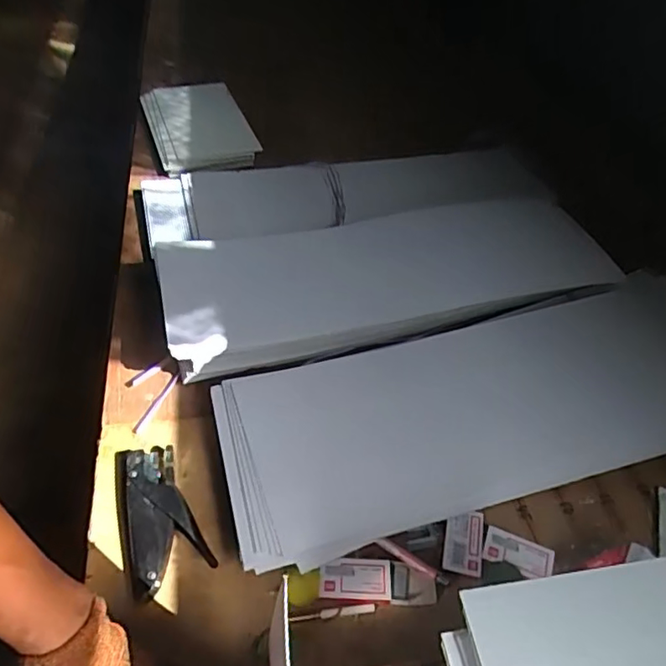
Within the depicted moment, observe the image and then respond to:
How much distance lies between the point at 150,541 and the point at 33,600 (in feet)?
0.588

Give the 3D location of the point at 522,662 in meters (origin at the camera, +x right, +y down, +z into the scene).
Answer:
(0.117, 0.203, 0.349)

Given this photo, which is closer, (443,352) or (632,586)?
(632,586)

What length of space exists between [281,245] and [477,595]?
57.8 centimetres

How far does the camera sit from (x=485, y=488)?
606 millimetres

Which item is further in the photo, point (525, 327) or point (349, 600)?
point (525, 327)

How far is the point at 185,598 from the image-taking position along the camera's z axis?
1.803 feet

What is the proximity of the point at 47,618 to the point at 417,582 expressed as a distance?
1.091ft

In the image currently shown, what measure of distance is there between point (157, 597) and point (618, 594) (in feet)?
1.323

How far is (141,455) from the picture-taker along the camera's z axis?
0.628 metres

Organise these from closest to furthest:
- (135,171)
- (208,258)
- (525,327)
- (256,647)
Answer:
(256,647) → (525,327) → (208,258) → (135,171)

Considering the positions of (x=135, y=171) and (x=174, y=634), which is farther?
(x=135, y=171)

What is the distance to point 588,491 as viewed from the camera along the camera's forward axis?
2.018ft

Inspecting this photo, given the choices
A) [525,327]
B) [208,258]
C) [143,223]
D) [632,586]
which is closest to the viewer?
[632,586]

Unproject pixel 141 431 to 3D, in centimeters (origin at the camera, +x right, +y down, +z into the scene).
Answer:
(-22.8, 11.7, 67.7)

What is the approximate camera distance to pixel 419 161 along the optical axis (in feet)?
3.768

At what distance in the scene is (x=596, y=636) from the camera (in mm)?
358

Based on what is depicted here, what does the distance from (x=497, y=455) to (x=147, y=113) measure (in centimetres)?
112.2

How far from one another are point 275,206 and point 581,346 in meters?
0.623

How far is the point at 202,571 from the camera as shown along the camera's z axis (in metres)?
0.565

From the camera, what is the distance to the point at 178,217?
96.3cm

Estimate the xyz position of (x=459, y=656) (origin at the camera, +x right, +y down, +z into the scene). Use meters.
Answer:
(0.079, 0.202, 0.355)

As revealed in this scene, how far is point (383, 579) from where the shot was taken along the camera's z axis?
21.51 inches
